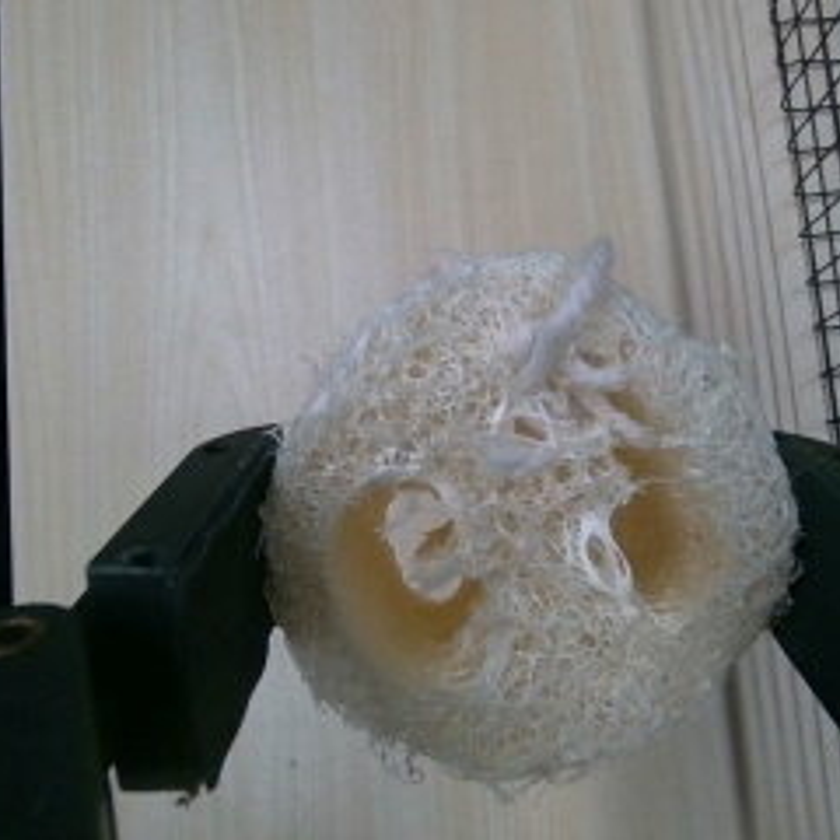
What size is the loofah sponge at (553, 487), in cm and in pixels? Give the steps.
True size ≈ 5.2 cm
Edges: (349, 719), (687, 336)
Size in the image = √((687 − 349)² + (719 − 336)²) = 511 px
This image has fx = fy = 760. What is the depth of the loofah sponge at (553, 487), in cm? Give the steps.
Distance = focal length × true size ÷ size in the image = 760 × 5.2 ÷ 511 = 7.7 cm
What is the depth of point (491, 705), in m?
0.073
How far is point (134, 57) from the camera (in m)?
0.248
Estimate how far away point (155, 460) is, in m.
0.231
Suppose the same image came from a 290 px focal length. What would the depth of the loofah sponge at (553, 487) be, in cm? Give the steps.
Distance = focal length × true size ÷ size in the image = 290 × 5.2 ÷ 511 = 3.0 cm
